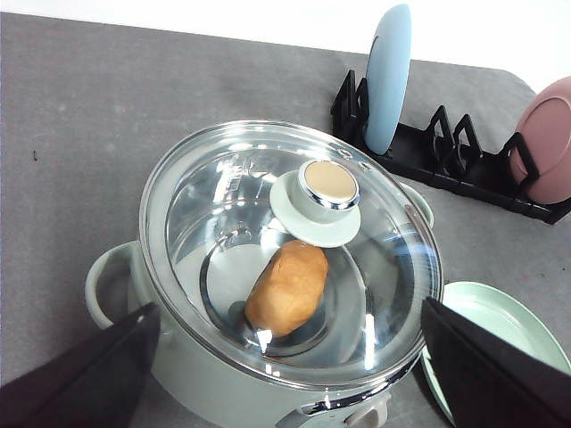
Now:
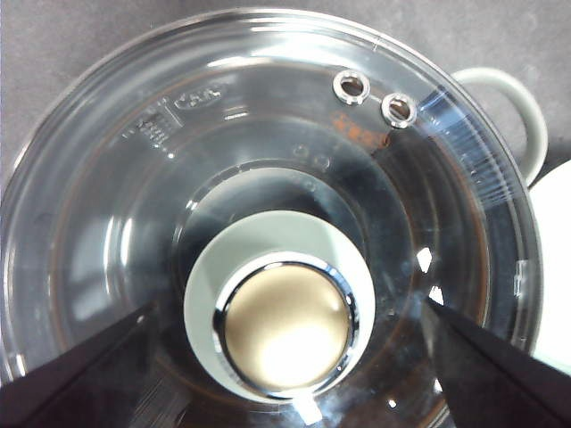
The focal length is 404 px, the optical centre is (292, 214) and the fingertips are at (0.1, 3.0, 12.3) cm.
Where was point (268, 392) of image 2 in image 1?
[328, 200]
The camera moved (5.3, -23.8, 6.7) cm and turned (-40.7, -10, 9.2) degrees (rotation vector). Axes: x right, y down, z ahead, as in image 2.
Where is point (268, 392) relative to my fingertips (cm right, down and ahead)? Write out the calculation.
In image 1: (328, 200)
Lens distortion: small
With the camera's turn undone = (328, 200) rotated by (40.7, 10, -9.2) degrees = (398, -184)
Parallax in y = -184 - 392 = -576 px
Pixels from centre = -184 - 214 = -398 px
Depth = (focal length * move down - pixels from centre * move ahead) / parallax = (404 * (-23.8) - (-398) * 6.7) / (-576) = (-9615.2 - (-2666.6)) / (-576) = -6948.6 / (-576) = 12.1 cm
Right of the camera = (x - centre x) * depth / focal length = (268 - 292) * 12.1 / 404 = -0.7 cm
Down from the camera = (y - centre y) * depth / focal length = (392 - 214) * 12.1 / 404 = 5.3 cm
Offset = (right, down, depth) - fingertips = (-0.7, 5.3, 12.1) - (0.1, 3.0, 12.3) = (-0.8, 2.3, -0.2) cm
Between the fingers? no
